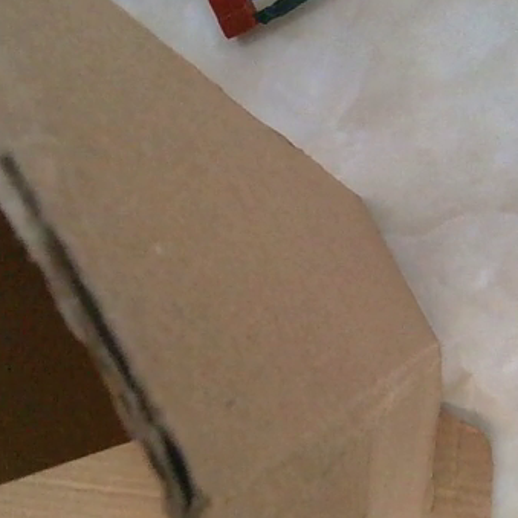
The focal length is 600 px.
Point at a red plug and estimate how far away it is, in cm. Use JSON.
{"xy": [229, 2], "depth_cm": 17.9}
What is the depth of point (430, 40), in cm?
17.3
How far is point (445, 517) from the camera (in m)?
0.181
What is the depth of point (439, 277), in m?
0.177
